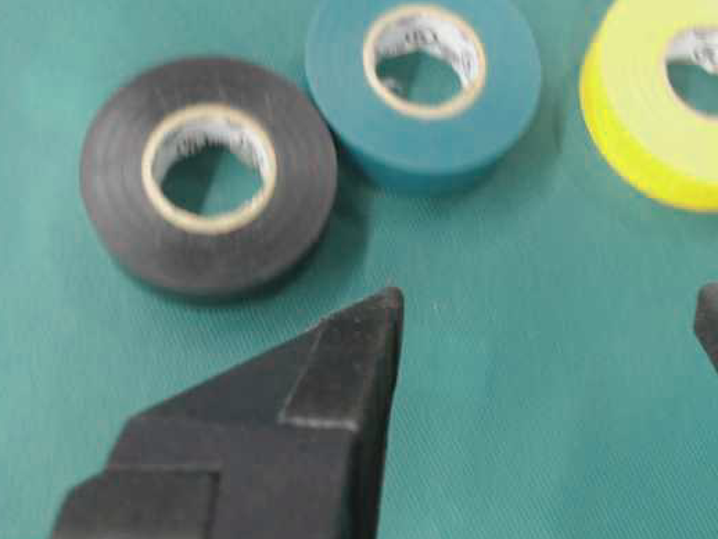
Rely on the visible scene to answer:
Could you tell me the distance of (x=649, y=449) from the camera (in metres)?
0.256

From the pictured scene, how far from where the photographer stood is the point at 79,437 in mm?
242

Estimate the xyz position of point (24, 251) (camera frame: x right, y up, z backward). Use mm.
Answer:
(-95, 5, -258)

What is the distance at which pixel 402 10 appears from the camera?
27.5 cm

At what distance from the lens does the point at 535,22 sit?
30.0 centimetres

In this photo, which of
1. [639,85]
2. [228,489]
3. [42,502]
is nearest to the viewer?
[228,489]

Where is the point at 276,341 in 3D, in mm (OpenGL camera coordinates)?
(-23, -20, -256)

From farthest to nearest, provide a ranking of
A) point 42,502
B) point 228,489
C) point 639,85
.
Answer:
point 639,85 → point 42,502 → point 228,489

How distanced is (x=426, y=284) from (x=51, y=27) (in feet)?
0.463

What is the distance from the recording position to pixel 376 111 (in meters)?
0.263

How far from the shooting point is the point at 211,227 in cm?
24.6

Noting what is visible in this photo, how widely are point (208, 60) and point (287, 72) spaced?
0.100 feet

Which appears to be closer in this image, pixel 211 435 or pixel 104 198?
pixel 211 435

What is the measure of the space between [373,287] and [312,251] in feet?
0.070

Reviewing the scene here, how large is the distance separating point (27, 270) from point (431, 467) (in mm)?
126

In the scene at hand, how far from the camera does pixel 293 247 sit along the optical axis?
24.6 centimetres

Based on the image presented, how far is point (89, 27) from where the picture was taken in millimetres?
284

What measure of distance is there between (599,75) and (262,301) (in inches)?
4.84

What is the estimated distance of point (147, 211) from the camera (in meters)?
0.246

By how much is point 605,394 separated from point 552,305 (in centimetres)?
3.0

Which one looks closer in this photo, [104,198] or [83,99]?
[104,198]

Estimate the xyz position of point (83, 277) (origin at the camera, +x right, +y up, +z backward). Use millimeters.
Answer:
(-78, -2, -257)

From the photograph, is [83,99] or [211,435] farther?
[83,99]
